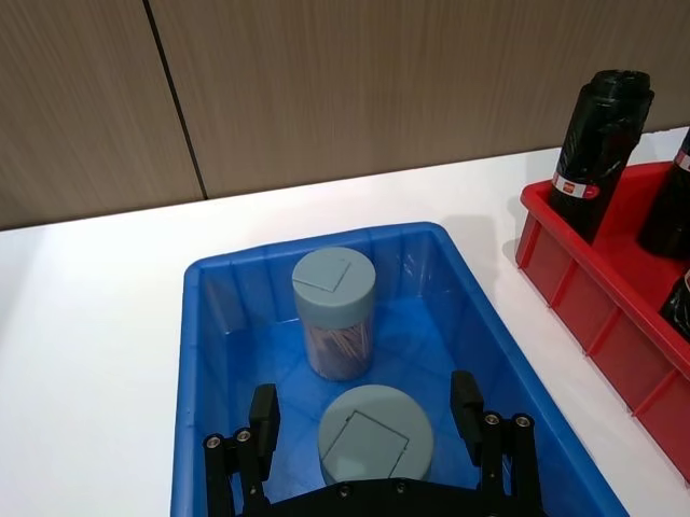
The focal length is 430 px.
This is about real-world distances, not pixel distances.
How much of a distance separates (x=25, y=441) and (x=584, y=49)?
1.981 ft

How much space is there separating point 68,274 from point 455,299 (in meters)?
0.34

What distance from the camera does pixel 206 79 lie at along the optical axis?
38.4 centimetres

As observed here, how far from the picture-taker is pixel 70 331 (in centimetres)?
33.4

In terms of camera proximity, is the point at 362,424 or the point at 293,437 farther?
the point at 293,437

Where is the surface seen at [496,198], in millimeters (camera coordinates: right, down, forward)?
(161, -58, 456)

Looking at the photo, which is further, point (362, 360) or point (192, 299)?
point (362, 360)

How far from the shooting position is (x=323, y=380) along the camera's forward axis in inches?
11.26

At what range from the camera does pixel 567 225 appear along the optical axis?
300 mm

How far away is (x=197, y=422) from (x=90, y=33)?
32.4 centimetres

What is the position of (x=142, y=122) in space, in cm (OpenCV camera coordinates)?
(-19.0, -12.2, 39.4)

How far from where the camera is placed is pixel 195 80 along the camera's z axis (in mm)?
382

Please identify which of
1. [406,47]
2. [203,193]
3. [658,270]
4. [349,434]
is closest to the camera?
[349,434]

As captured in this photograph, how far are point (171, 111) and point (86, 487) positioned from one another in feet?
1.01

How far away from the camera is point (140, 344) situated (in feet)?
1.06

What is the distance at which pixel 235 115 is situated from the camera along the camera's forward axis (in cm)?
41.2

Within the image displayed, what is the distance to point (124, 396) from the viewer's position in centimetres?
29.0

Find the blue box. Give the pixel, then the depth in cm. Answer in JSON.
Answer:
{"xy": [203, 324], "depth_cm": 25.2}
